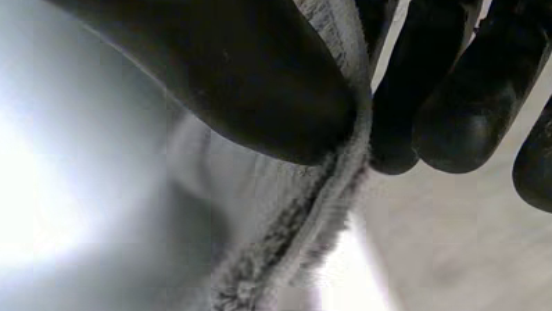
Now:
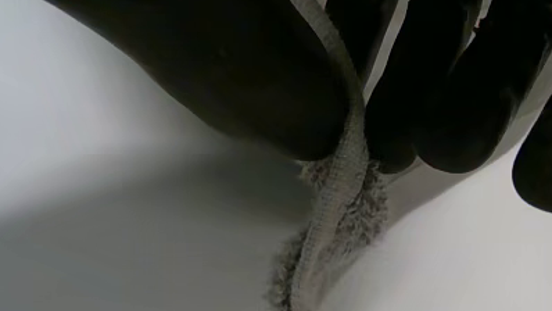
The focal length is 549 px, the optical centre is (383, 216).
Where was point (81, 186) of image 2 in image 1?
out of view
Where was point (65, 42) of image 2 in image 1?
out of view
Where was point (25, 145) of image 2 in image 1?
out of view
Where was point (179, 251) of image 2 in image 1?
out of view
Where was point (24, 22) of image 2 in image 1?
out of view
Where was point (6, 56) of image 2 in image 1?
out of view
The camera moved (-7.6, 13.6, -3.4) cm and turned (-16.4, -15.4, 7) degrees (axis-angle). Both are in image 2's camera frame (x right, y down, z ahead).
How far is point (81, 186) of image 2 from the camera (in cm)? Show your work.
Match in image 1: out of view, so can't triangulate
Depth ≈ 18.1 cm
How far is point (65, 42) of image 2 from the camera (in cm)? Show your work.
Match in image 1: out of view, so can't triangulate
Depth ≈ 19.4 cm
